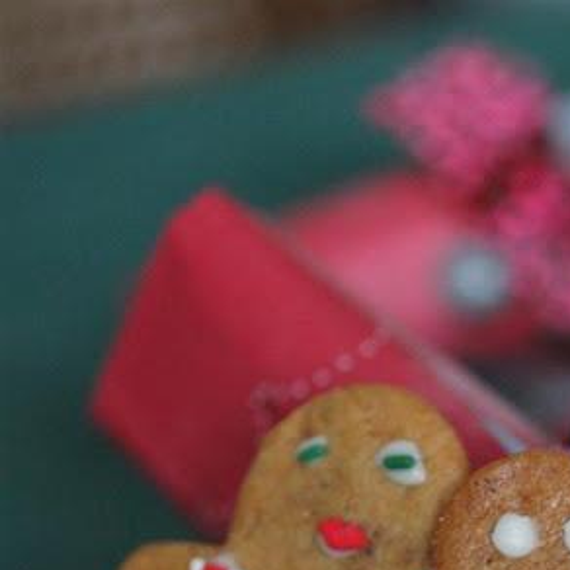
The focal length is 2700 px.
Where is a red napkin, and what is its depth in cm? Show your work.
Location: (258, 360)
Opposite edges: (118, 344), (543, 438)
Span in the image = sqrt((543 - 118)^2 + (438 - 344)^2) = 435 px
Real span: about 8.3 cm
Depth = focal length * real span / span in the image = 2700 * 8.3 / 435 = 51.5 cm
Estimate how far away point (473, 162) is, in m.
0.626
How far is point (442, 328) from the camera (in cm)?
63.6
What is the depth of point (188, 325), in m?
0.525
